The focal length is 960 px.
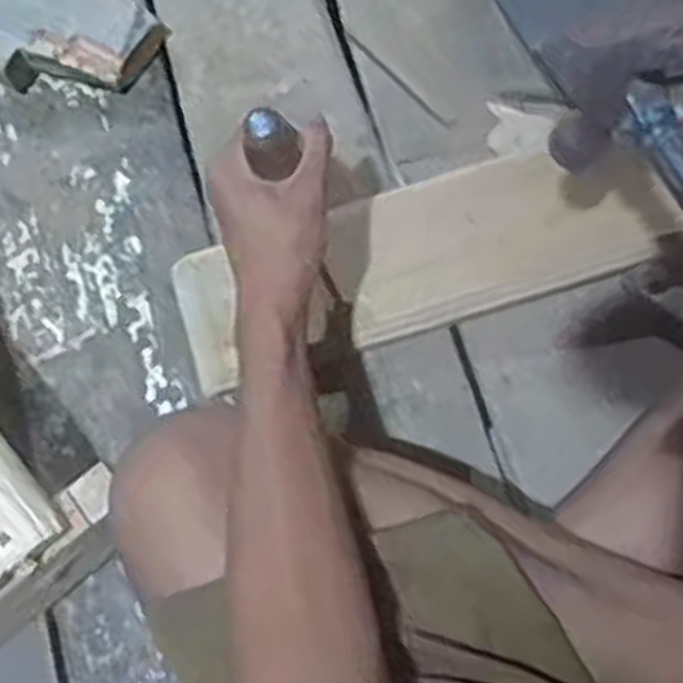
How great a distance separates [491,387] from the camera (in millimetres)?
703

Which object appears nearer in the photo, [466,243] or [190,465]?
[190,465]

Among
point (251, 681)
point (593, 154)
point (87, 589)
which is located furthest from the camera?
point (87, 589)

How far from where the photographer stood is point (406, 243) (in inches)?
27.25

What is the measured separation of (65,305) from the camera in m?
0.725

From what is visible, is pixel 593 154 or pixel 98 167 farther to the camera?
pixel 98 167

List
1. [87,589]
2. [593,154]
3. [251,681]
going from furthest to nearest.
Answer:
1. [87,589]
2. [593,154]
3. [251,681]

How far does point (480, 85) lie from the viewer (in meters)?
0.751

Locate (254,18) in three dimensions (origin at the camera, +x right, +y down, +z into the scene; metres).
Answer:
(-0.072, -0.269, 0.777)

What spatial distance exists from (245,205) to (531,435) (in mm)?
291

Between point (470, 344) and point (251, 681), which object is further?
point (470, 344)

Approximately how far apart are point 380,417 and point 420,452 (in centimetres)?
3.7

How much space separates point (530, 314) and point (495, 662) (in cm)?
27.2

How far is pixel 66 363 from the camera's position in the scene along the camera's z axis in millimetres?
716

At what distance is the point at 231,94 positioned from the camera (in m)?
0.756

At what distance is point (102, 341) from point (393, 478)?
27.2cm

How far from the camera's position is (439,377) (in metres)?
0.699

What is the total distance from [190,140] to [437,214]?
0.694ft

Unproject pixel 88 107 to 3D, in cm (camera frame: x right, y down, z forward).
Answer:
(-20.5, -19.0, 75.9)

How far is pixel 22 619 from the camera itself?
668mm

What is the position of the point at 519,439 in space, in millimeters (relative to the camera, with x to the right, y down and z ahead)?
(128, 70, 699)

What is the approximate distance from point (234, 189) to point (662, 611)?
34.6 centimetres

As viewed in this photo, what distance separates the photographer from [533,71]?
0.742 metres
